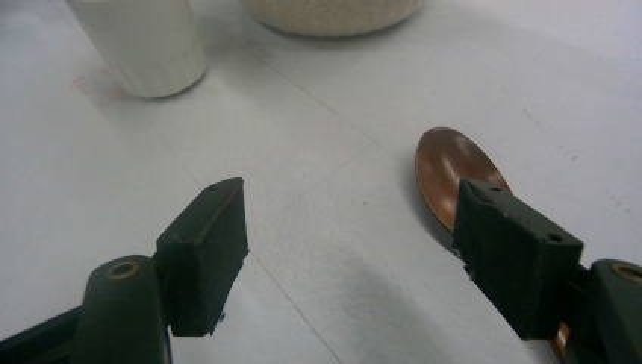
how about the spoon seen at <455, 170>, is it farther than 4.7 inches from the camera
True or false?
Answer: True
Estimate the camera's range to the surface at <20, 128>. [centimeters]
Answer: 21.2 centimeters
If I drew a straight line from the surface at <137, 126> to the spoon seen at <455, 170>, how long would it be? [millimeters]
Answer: 190 millimeters
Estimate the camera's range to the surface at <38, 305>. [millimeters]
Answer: 144 millimeters
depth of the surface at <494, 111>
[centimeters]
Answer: 20.4 centimeters
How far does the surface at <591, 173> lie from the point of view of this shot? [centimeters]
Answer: 17.4 centimeters
